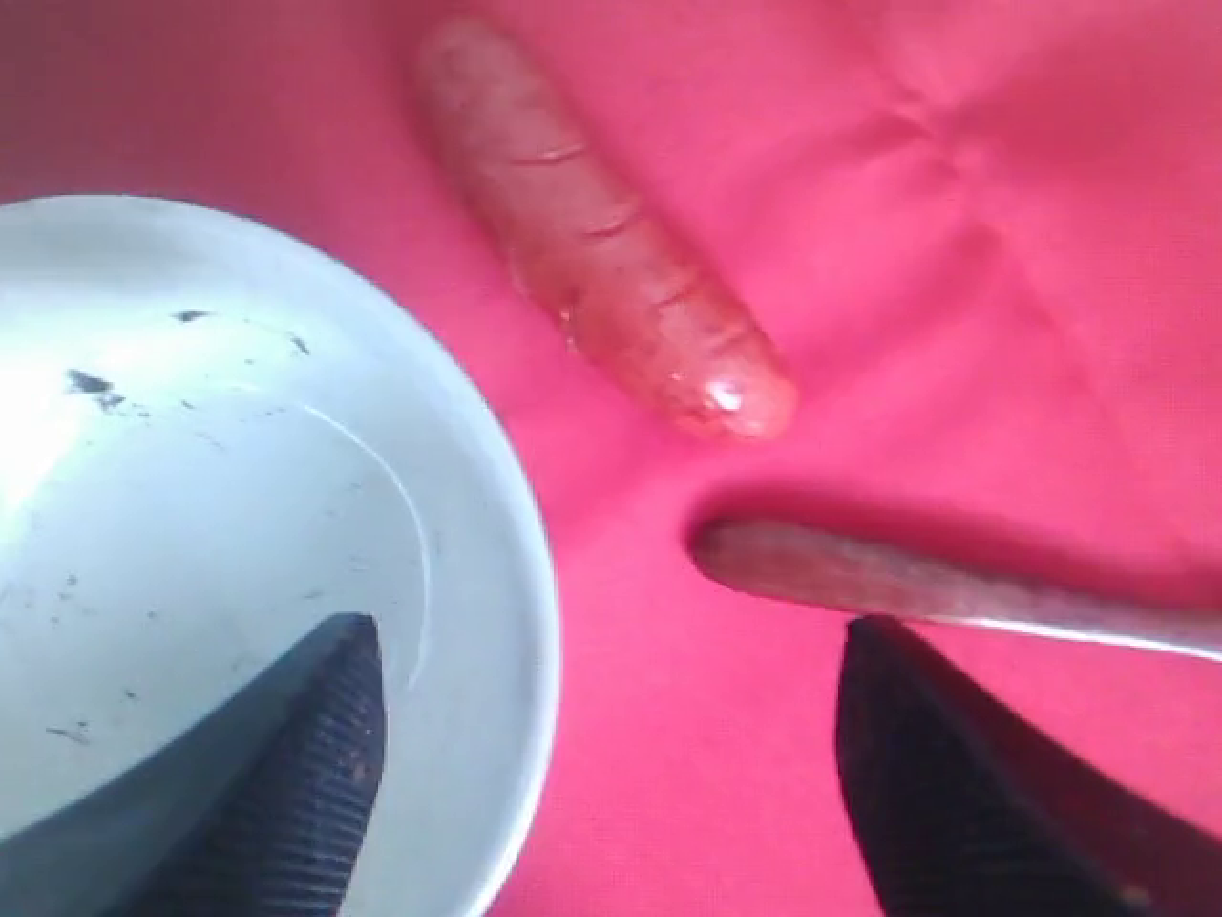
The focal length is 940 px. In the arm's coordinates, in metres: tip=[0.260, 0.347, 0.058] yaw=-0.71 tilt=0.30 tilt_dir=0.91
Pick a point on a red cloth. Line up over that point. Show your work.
Red cloth: pixel (993, 228)
Going straight down, the gripper lands at: (613, 563)
Offset right in the picture ~ 0.077 m
Offset up in the picture ~ 0.070 m
Picture right, in the arm's axes = (cos(yaw), sin(yaw)) = (cos(-0.71), sin(-0.71)) = (0.758, -0.652)
Picture up, in the arm's axes = (-sin(yaw), cos(yaw)) = (0.652, 0.758)
Move = offset right * picture right + offset up * picture up = 0.077 * (0.758, -0.652) + 0.070 * (0.652, 0.758) = (0.104, 0.003) m
New position = tip + move = (0.260, 0.347) + (0.104, 0.003) = (0.364, 0.350) m
Distance to move = sqrt(0.104**2 + 0.003**2) = 0.104 m
Lined up to begin with (within 0.02 m)? 0.104 >= 0.02, so no
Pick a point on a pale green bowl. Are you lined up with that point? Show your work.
Pale green bowl: pixel (212, 518)
Going straight down, the gripper lands at: (613, 563)
Offset right in the picture ~ -0.080 m
Offset up in the picture ~ 0.009 m
Picture right, in the arm's axes = (cos(yaw), sin(yaw)) = (cos(-0.71), sin(-0.71)) = (0.758, -0.652)
Picture up, in the arm's axes = (-sin(yaw), cos(yaw)) = (0.652, 0.758)
Move = offset right * picture right + offset up * picture up = -0.080 * (0.758, -0.652) + 0.009 * (0.652, 0.758) = (-0.055, 0.059) m
New position = tip + move = (0.260, 0.347) + (-0.055, 0.059) = (0.205, 0.406) m
Distance to move = sqrt((-0.055)**2 + 0.059**2) = 0.081 m
Lined up (within 0.02 m)? 0.081 >= 0.02, so no
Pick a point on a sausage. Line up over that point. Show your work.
Sausage: pixel (613, 247)
Going straight down, the gripper lands at: (613, 563)
Offset right in the picture ~ -0.001 m
Offset up in the picture ~ 0.062 m
Picture right, in the arm's axes = (cos(yaw), sin(yaw)) = (cos(-0.71), sin(-0.71)) = (0.758, -0.652)
Picture up, in the arm's axes = (-sin(yaw), cos(yaw)) = (0.652, 0.758)
Move = offset right * picture right + offset up * picture up = -0.001 * (0.758, -0.652) + 0.062 * (0.652, 0.758) = (0.040, 0.048) m
New position = tip + move = (0.260, 0.347) + (0.040, 0.048) = (0.300, 0.395) m
Distance to move = sqrt(0.040**2 + 0.048**2) = 0.062 m
Lined up to begin with (within 0.02 m)? 0.062 >= 0.02, so no
